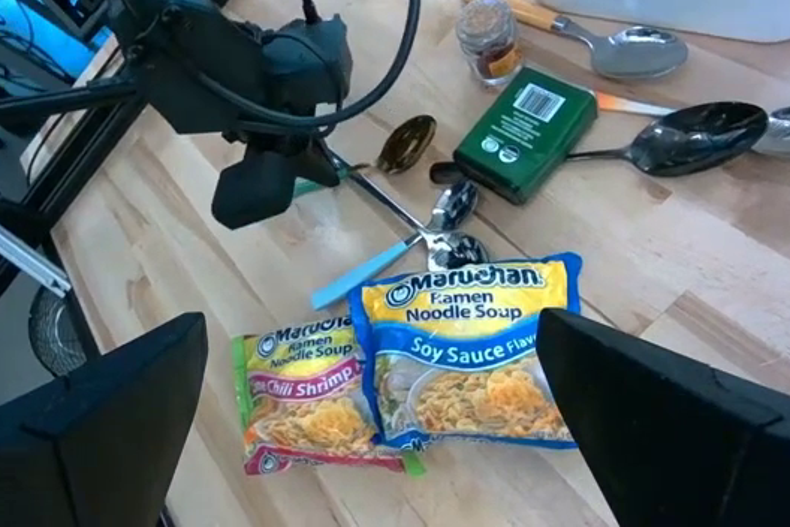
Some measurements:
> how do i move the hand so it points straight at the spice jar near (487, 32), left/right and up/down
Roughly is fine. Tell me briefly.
Approximately 9 centimeters to the right and 8 centimeters up.
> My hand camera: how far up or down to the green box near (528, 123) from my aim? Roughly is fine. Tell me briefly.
I'd say 2 centimeters up.
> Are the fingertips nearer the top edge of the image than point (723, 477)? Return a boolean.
True.
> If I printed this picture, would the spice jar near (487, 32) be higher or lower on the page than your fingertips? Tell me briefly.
In the picture, the spice jar near (487, 32) appears higher than the fingertips.
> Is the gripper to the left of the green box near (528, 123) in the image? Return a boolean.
True
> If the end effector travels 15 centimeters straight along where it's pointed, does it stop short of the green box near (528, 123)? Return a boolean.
True
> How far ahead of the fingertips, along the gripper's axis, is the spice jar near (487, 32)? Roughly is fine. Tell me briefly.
Something like 27 centimeters.
